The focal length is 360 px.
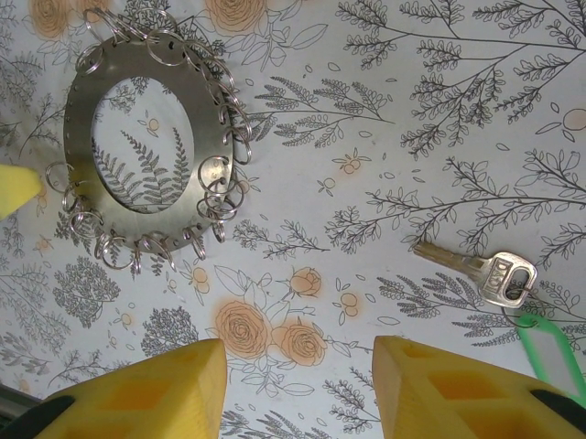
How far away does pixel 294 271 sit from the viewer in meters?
0.204

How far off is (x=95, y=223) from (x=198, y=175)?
10.1cm

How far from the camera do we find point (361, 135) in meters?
0.178

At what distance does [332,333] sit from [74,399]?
15.4 centimetres

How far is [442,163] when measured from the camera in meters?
0.166

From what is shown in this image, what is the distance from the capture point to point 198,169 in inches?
8.47

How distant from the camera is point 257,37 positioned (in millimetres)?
189

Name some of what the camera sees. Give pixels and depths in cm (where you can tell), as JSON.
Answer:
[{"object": "green tag", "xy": [548, 353], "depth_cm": 16.0}, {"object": "silver key", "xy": [475, 267], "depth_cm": 16.6}, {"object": "keyring", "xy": [129, 56]}]

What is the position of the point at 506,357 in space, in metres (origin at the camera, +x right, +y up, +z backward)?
(0.101, -0.066, -0.169)

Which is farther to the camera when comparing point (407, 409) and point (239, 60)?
point (239, 60)

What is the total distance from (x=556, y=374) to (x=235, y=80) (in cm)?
21.7

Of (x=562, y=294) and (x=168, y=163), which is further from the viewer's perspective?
(x=168, y=163)

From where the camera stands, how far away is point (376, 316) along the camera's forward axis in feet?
0.624

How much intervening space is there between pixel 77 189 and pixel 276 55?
0.578ft

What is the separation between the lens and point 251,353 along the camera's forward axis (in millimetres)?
225

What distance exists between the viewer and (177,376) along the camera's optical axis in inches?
2.79

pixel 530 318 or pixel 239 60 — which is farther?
pixel 239 60

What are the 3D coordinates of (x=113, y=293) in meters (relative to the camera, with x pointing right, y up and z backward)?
(-0.136, -0.055, -0.264)
